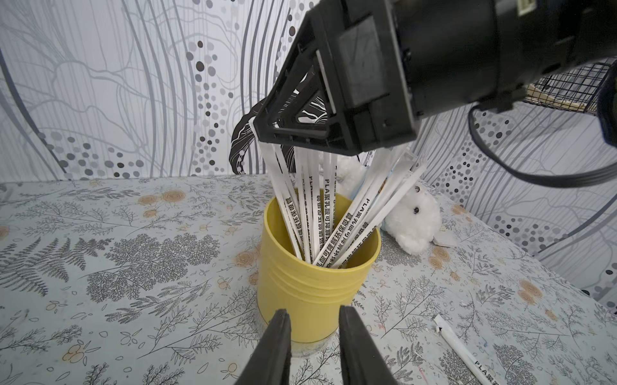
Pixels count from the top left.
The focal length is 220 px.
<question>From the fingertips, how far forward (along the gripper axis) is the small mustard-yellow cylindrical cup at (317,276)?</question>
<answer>Around 6.0 cm</answer>
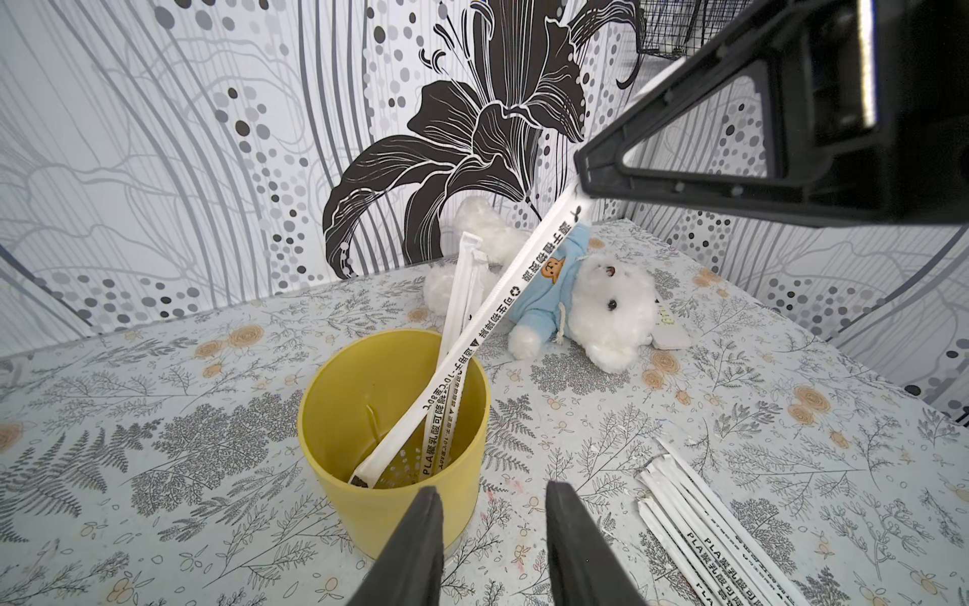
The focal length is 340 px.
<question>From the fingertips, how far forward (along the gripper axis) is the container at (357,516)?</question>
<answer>Around 5.9 cm</answer>
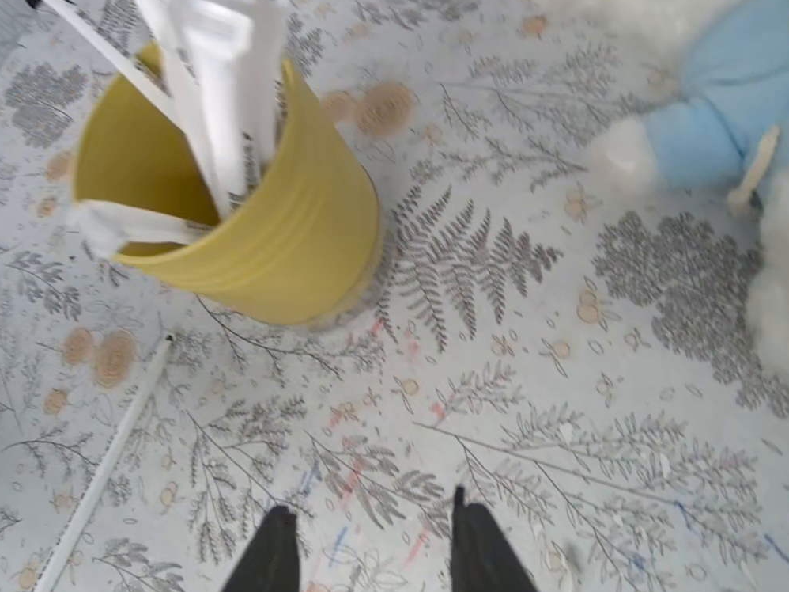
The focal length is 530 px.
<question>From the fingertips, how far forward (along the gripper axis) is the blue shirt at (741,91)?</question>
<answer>Around 18.4 cm</answer>
